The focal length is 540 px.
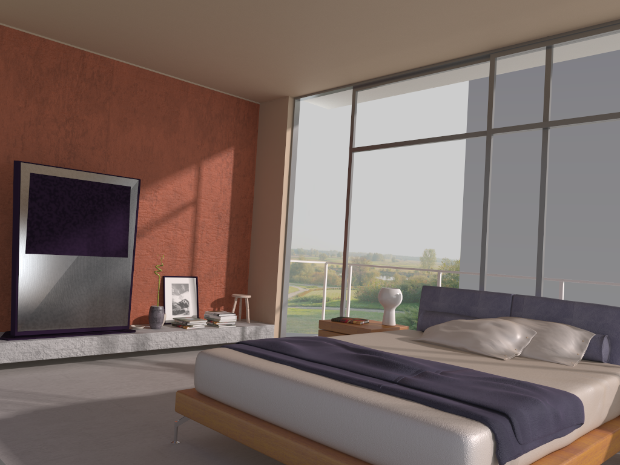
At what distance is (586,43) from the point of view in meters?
4.69

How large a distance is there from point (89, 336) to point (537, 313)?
3.96 meters

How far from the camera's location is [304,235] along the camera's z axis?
78.0 ft

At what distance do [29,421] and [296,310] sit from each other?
66.7 feet

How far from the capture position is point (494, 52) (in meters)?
4.94

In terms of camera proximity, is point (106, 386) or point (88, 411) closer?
point (88, 411)

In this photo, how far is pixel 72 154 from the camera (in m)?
5.50

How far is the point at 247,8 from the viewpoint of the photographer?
4.40 metres

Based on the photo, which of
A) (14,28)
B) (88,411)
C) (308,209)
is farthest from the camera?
(308,209)

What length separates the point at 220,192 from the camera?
22.3 ft

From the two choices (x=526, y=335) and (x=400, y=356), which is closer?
(x=400, y=356)

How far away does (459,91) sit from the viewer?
24631 millimetres

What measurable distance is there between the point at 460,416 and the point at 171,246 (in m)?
4.75

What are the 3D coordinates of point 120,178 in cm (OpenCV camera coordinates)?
(-192, -55, 546)

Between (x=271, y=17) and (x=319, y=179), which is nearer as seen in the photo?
(x=271, y=17)

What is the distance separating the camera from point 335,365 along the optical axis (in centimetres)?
288

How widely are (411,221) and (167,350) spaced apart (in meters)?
19.3

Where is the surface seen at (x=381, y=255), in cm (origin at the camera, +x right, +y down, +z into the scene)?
(319, 102, 2405)

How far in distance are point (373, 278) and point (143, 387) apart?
65.7 ft

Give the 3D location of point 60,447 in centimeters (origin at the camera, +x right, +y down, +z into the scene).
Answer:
(-141, 122, 305)

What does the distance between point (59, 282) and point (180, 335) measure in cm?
138

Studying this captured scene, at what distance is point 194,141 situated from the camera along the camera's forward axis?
6510mm

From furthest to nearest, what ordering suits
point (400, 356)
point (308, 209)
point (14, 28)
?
point (308, 209)
point (14, 28)
point (400, 356)
